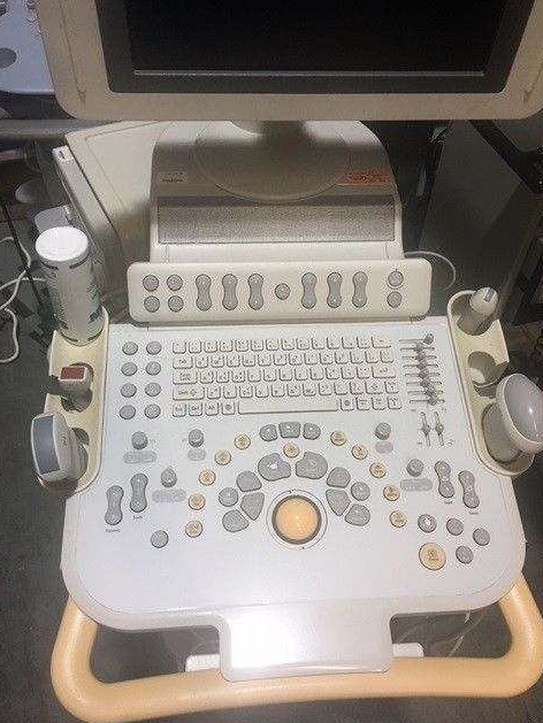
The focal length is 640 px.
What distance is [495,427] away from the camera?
64 centimetres

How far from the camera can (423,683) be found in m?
0.55

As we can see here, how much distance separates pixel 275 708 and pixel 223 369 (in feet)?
2.27

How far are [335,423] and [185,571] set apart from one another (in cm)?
20

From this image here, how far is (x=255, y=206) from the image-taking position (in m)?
0.72

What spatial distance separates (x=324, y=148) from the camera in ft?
2.46

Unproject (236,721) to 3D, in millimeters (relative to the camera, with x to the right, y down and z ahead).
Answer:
(-58, 595, 1052)

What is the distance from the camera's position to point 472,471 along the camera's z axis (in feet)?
2.07

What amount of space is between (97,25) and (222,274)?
0.26 metres

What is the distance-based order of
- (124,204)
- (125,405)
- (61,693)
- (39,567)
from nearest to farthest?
(61,693), (125,405), (124,204), (39,567)

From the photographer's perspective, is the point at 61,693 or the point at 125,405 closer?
the point at 61,693

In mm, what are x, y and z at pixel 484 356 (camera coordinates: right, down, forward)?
(242, -5, 728)

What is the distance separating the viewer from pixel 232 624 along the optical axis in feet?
1.81

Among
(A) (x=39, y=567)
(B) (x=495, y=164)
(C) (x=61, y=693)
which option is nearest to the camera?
(C) (x=61, y=693)

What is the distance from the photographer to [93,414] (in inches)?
25.9

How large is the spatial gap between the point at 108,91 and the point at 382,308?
1.16 ft

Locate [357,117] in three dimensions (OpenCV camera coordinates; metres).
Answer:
(0.08, -0.24, 0.64)

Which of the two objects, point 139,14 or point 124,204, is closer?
point 139,14

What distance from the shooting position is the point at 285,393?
2.18 feet

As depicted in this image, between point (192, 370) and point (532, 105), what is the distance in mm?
431

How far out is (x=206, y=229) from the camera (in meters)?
0.71

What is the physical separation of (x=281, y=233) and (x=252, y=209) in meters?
0.04
